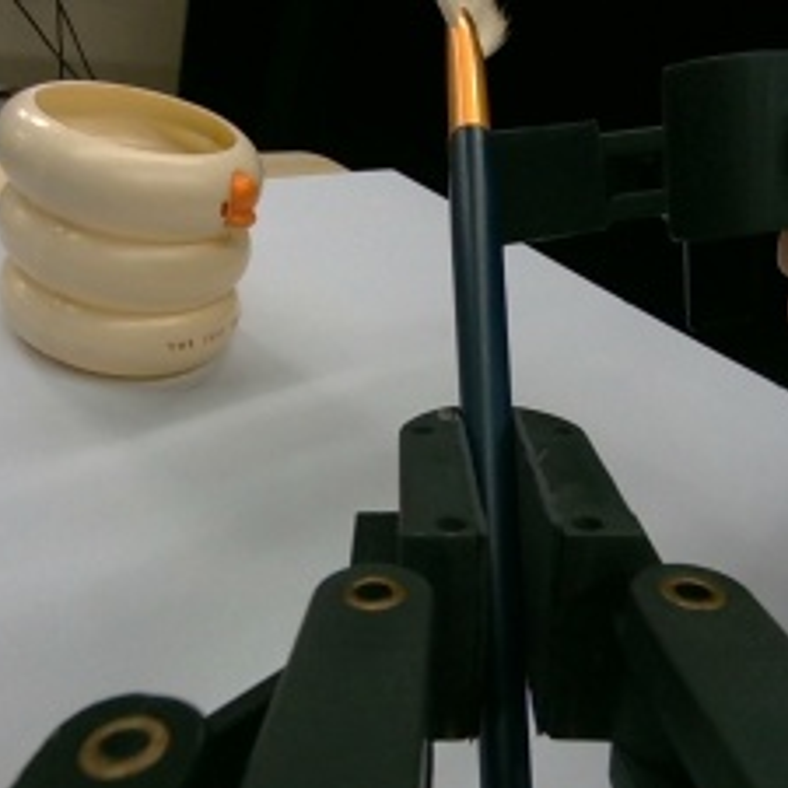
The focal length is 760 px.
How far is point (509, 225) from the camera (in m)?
0.165
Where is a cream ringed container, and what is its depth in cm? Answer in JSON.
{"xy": [124, 229], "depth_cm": 28.3}
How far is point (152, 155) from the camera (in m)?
0.278
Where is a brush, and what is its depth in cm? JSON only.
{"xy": [481, 351], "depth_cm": 10.5}
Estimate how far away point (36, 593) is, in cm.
23.1
